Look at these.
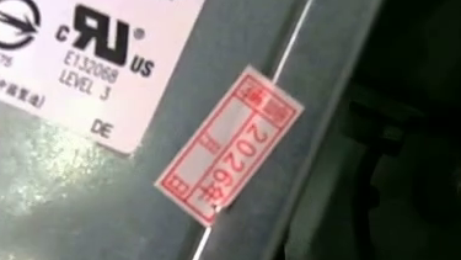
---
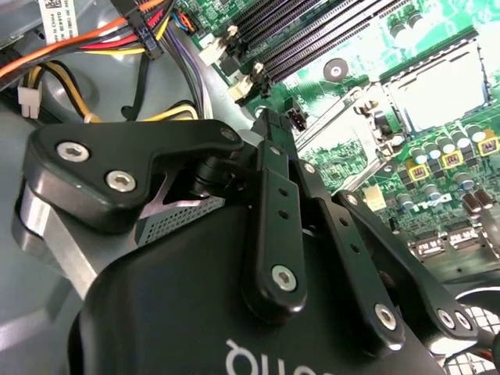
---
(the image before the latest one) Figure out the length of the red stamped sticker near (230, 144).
Somewhere around 1.5 centimeters.

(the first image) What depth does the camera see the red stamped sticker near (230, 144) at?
That's 4.7 centimeters.

